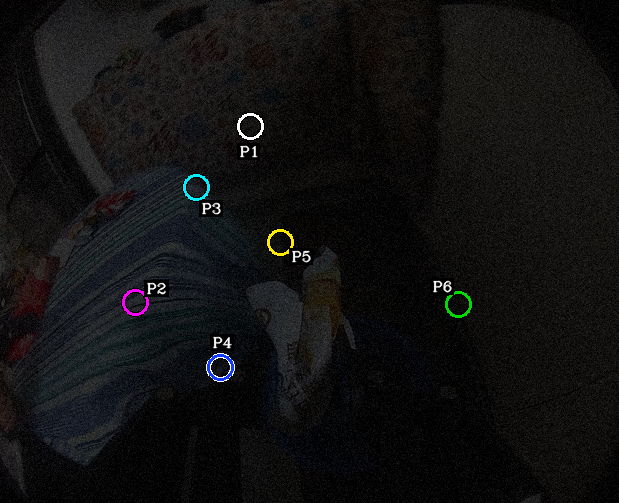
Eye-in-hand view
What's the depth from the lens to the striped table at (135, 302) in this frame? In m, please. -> 0.214
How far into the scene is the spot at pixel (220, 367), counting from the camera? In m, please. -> 0.339
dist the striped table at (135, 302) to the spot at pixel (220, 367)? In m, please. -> 0.182
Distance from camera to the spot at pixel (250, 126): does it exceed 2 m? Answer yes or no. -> No.
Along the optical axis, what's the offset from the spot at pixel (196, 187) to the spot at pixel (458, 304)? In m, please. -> 0.125
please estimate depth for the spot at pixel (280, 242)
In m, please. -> 0.880
